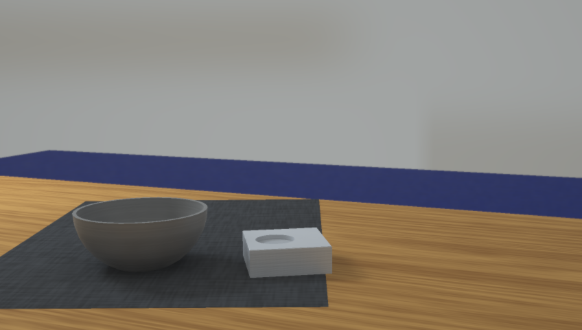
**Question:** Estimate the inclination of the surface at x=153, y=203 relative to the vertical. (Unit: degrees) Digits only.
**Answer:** 6

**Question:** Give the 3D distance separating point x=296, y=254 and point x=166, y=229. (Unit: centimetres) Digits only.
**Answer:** 10.2

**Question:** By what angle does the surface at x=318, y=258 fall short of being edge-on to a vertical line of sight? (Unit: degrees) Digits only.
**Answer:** 0

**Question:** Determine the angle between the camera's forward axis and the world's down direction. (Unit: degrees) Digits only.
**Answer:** 82

